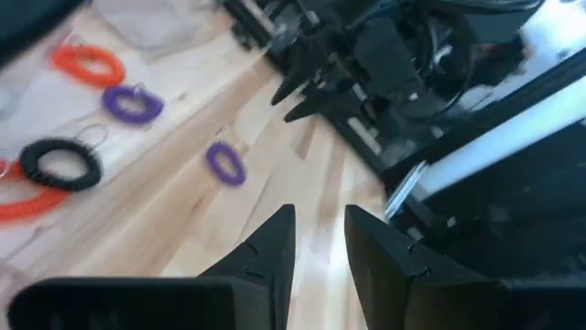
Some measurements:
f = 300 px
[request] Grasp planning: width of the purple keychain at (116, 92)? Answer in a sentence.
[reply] The purple keychain at (116, 92) is approximately 5.6 centimetres in width.
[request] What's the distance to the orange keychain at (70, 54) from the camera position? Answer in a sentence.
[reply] The distance from the camera to the orange keychain at (70, 54) is 26.5 centimetres.
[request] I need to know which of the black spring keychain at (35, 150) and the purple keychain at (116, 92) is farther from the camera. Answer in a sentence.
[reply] Between the black spring keychain at (35, 150) and the purple keychain at (116, 92), the more distant from the lens is the purple keychain.
